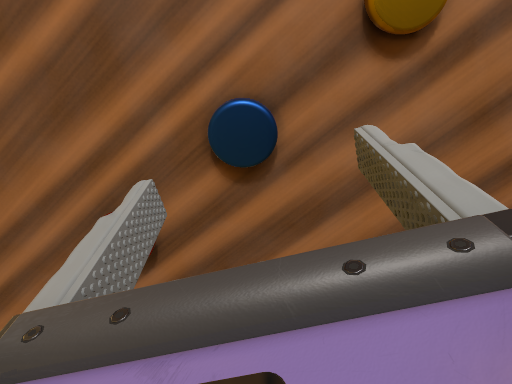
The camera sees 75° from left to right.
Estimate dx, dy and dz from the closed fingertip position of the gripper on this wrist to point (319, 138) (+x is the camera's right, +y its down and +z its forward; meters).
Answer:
(0.049, -0.031, 0.071)

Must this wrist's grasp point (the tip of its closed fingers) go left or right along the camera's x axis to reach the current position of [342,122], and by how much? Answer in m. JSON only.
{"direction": "right", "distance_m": 0.065}

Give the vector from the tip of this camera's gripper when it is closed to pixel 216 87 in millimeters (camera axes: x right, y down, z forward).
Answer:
(-28, -64, 54)

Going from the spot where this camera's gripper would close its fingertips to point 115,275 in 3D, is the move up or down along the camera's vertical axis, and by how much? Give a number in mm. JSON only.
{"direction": "down", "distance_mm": 42}

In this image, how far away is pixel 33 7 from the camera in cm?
21.7

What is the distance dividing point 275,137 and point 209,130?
0.159ft

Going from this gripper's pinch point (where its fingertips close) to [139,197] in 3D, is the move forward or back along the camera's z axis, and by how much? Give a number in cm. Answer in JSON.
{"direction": "back", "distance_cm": 2.1}

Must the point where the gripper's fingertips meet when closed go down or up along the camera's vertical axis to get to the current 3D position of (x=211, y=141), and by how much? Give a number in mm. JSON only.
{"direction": "up", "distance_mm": 27}

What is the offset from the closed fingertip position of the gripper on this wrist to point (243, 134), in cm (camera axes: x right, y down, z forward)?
(-0.9, -3.2, 5.9)

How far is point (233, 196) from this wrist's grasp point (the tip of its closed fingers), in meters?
0.10

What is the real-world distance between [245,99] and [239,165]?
0.161 feet

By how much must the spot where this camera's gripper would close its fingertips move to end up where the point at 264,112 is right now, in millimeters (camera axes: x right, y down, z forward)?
(6, -46, 53)

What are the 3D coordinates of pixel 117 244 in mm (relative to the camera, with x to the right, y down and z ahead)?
(-56, 21, 135)

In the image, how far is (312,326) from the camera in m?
0.06

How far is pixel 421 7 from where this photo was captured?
0.21m

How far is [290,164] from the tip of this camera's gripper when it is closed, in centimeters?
8.6

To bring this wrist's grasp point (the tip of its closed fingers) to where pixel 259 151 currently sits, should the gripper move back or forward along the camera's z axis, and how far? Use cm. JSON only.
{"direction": "forward", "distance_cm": 6.5}

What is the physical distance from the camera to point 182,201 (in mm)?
280

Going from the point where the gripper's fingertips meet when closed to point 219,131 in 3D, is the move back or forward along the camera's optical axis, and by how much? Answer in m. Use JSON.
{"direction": "forward", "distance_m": 0.058}

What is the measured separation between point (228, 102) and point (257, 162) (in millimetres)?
49
